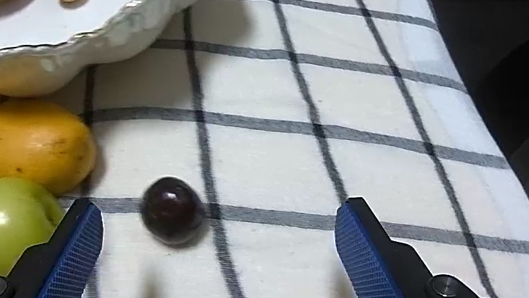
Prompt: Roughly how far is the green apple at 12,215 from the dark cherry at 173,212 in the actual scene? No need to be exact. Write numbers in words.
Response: Six centimetres

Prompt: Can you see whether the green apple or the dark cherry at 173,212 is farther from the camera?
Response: The dark cherry

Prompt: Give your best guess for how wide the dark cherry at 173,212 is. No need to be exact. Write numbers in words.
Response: Three centimetres

